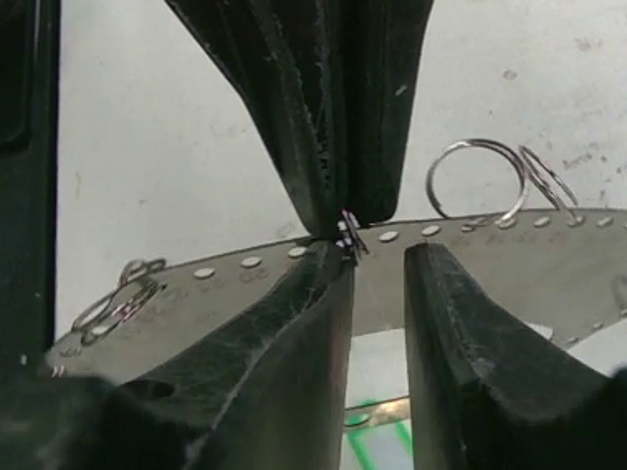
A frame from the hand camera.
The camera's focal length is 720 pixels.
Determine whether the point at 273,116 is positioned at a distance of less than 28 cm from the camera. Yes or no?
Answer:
yes
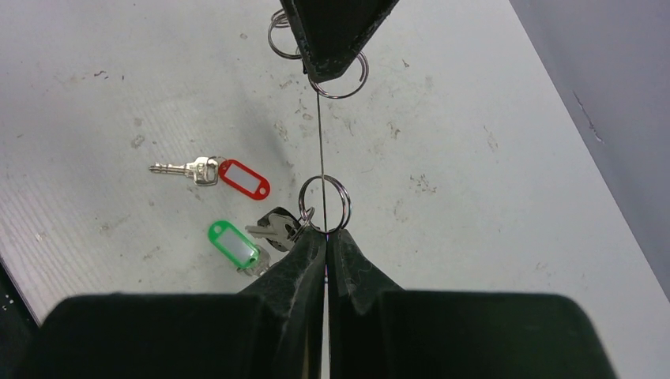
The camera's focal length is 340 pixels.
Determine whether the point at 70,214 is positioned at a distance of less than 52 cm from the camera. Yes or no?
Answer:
yes
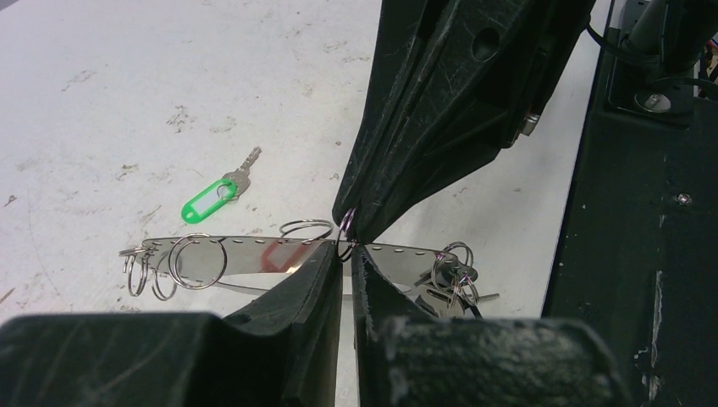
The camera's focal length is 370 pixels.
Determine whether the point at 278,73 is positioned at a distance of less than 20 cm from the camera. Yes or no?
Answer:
no
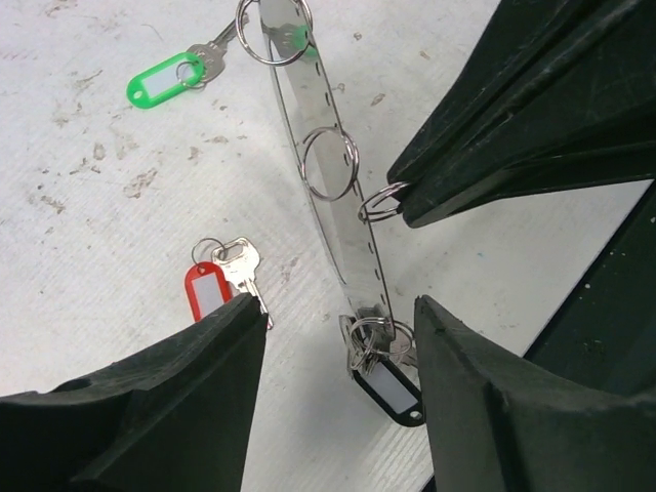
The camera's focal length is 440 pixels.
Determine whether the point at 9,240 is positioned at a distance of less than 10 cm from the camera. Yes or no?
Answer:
no
